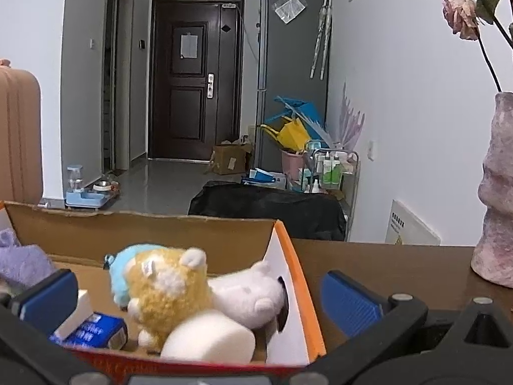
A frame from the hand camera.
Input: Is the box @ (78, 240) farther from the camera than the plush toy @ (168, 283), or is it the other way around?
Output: box
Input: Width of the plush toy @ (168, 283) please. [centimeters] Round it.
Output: 5
